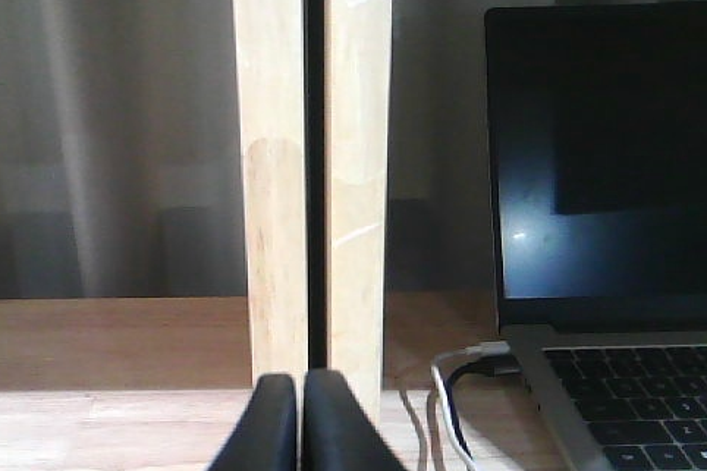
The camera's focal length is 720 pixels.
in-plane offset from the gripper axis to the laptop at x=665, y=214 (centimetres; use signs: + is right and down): (+23.9, +8.3)
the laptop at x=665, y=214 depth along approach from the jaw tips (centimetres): 33.2
